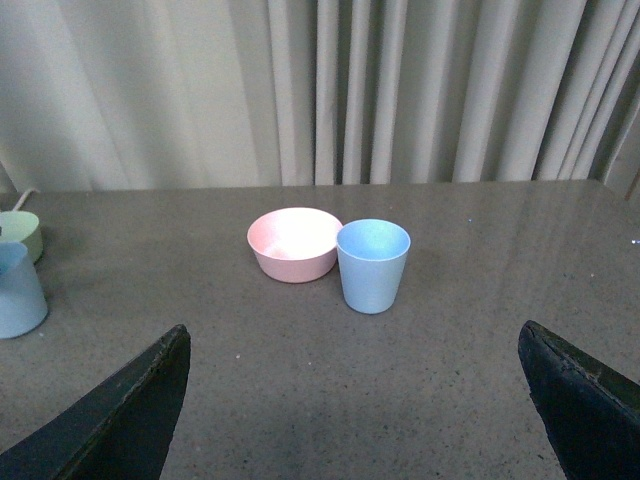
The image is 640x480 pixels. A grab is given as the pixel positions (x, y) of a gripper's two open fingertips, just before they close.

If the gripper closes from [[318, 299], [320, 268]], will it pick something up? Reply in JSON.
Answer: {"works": false, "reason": "slips"}

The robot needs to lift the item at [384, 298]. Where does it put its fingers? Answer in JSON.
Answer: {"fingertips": [[334, 279], [413, 276]]}

